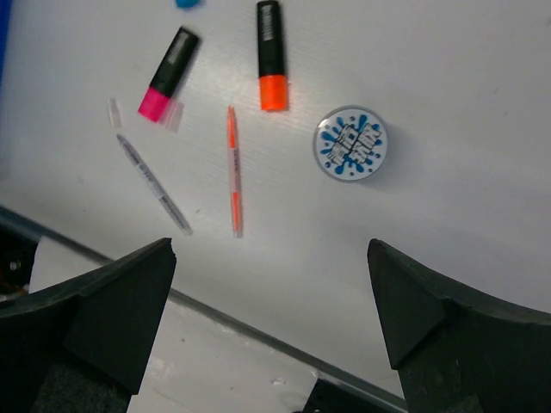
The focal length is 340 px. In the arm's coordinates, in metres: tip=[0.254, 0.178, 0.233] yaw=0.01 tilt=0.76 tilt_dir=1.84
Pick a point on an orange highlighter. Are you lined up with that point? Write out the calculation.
Orange highlighter: pixel (272, 77)
Where the gripper would land if lowered straight down: (328, 193)
Gap right in the picture: about -0.055 m
Gap up in the picture: about 0.117 m
Picture right, in the arm's axes = (cos(yaw), sin(yaw)) = (cos(0.01), sin(0.01)) = (1.000, 0.010)
Picture up, in the arm's axes = (-sin(yaw), cos(yaw)) = (-0.010, 1.000)
Move = gap right * picture right + gap up * picture up = -0.055 * (1.000, 0.010) + 0.117 * (-0.010, 1.000) = (-0.056, 0.116) m
Target = tip + move = (0.254, 0.178) + (-0.056, 0.116) = (0.198, 0.294) m
Length of the move = sqrt((-0.056)^2 + 0.116^2) = 0.129 m
Lined up (within 0.02 m)? 0.129 >= 0.02, so no
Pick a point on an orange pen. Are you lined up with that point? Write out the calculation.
Orange pen: pixel (232, 122)
Where the gripper would land if lowered straight down: (328, 193)
Gap right in the picture: about -0.103 m
Gap up in the picture: about 0.075 m
Picture right, in the arm's axes = (cos(yaw), sin(yaw)) = (cos(0.01), sin(0.01)) = (1.000, 0.010)
Picture up, in the arm's axes = (-sin(yaw), cos(yaw)) = (-0.010, 1.000)
Move = gap right * picture right + gap up * picture up = -0.103 * (1.000, 0.010) + 0.075 * (-0.010, 1.000) = (-0.104, 0.074) m
Target = tip + move = (0.254, 0.178) + (-0.104, 0.074) = (0.150, 0.252) m
Length of the move = sqrt((-0.104)^2 + 0.074^2) = 0.128 m
Lined up (within 0.02 m)? 0.128 >= 0.02, so no
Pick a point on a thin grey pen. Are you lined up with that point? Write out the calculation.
Thin grey pen: pixel (165, 200)
Where the gripper would land if lowered straight down: (328, 193)
Gap right in the picture: about -0.190 m
Gap up in the picture: about -0.013 m
Picture right, in the arm's axes = (cos(yaw), sin(yaw)) = (cos(0.01), sin(0.01)) = (1.000, 0.010)
Picture up, in the arm's axes = (-sin(yaw), cos(yaw)) = (-0.010, 1.000)
Move = gap right * picture right + gap up * picture up = -0.190 * (1.000, 0.010) + (-0.013) * (-0.010, 1.000) = (-0.190, -0.015) m
Target = tip + move = (0.254, 0.178) + (-0.190, -0.015) = (0.064, 0.163) m
Length of the move = sqrt((-0.190)^2 + (-0.015)^2) = 0.191 m
Lined up (within 0.02 m)? 0.191 >= 0.02, so no
